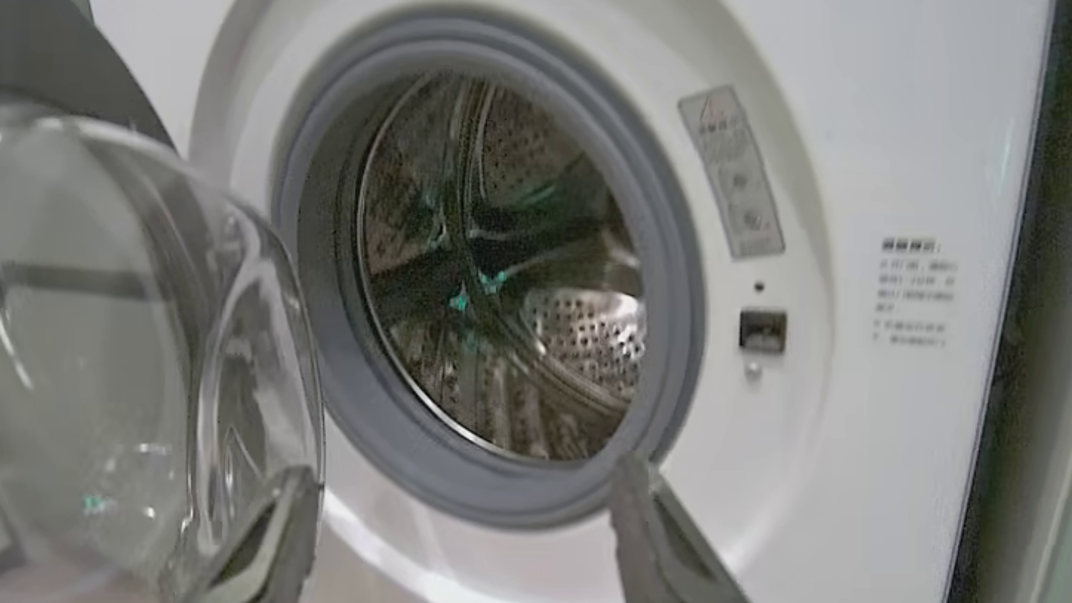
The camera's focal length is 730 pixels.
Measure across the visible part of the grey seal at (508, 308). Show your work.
Physical size ~ 33.3 cm
Edge pixels: (426, 11), (568, 523)
Apparent size = sqrt((568 - 426)**2 + (523 - 11)**2) = 531 px
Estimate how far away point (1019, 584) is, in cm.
33.5
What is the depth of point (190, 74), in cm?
51.4
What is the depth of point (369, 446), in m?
0.58
